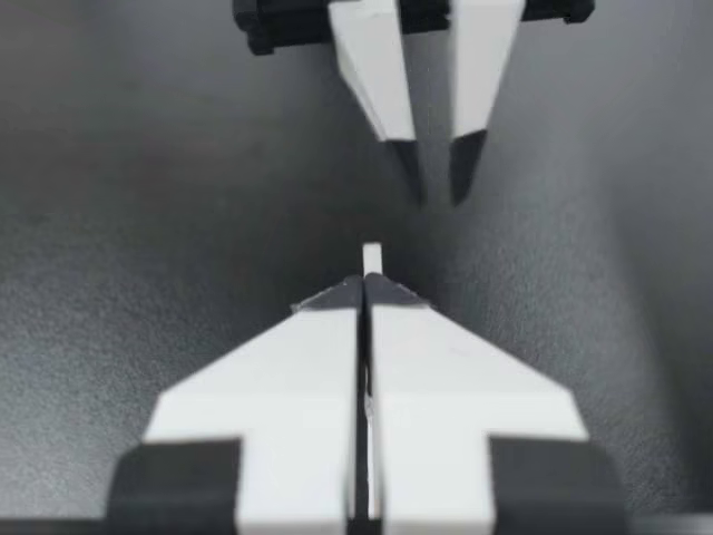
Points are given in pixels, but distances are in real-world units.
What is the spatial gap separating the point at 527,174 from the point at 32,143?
0.28 meters

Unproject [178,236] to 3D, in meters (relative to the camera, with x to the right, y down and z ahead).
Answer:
(-0.089, -0.021, 0.365)

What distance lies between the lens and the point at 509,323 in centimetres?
32.4

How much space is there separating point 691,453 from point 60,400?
10.46 inches

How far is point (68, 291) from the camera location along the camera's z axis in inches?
13.61

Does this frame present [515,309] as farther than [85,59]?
No

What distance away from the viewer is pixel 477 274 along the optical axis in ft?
1.12

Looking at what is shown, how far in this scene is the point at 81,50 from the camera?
1.499 ft

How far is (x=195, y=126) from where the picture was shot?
410 mm

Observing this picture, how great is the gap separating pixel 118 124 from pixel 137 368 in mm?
167

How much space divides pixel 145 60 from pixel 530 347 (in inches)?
11.78

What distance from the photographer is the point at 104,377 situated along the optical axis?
1.039 feet

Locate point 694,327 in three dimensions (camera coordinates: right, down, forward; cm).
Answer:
(15.4, 2.2, 32.0)

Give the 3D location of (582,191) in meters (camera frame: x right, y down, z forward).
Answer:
(0.120, -0.045, 0.371)

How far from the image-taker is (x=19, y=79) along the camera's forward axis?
44.3 cm

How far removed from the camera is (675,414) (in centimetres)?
29.4

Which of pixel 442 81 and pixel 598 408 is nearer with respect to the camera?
pixel 598 408

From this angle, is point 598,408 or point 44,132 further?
point 44,132

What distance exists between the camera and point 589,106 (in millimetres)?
406

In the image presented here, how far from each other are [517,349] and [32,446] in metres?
0.21

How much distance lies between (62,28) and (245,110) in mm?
157
